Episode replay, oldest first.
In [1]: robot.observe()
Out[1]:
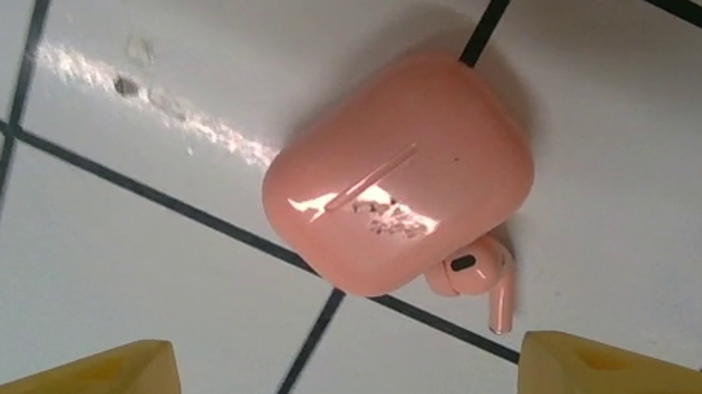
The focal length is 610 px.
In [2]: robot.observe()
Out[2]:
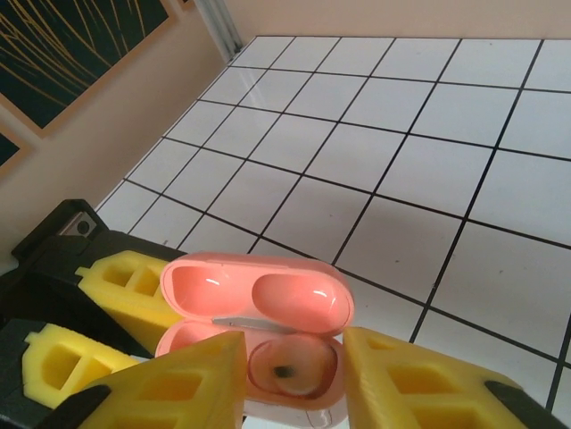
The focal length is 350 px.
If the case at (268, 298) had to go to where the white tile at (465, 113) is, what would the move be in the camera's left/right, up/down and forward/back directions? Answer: 0.224 meters right; 0.150 meters up; 0.324 meters forward
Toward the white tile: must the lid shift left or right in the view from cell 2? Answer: right
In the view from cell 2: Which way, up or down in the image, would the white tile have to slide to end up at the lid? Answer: down
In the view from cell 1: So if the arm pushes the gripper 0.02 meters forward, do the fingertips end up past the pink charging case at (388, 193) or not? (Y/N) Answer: N
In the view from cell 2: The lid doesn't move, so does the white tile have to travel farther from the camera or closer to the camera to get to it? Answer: closer
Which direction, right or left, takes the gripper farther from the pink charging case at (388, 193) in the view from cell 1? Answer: left
